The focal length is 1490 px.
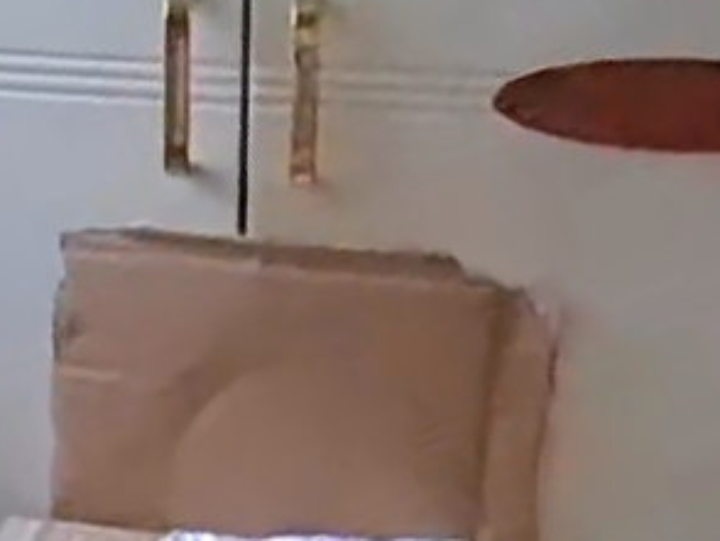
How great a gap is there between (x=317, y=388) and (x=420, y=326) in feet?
0.224

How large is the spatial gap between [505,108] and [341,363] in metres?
0.170

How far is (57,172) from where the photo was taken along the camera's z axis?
0.947 metres

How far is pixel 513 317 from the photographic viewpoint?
841 millimetres

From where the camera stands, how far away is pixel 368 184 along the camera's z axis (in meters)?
0.807

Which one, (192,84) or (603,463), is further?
(603,463)

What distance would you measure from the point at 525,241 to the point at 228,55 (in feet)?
0.637

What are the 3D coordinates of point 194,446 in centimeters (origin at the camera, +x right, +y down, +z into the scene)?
(-9.5, 10.2, 86.1)

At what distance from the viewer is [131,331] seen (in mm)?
834

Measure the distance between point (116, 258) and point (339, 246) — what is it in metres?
0.124

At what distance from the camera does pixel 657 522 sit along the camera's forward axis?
2.887 ft

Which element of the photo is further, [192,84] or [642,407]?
[642,407]

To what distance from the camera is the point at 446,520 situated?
0.868m

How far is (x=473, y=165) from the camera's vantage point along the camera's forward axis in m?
0.819

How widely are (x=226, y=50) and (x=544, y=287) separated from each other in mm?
221

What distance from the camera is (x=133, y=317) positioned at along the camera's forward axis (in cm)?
83.2

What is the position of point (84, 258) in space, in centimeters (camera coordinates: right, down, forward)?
(-15.3, -0.7, 82.3)

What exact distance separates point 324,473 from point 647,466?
18.5 centimetres

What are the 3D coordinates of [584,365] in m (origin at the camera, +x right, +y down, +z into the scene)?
(0.126, 0.054, 0.861)

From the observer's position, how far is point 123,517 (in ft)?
2.840
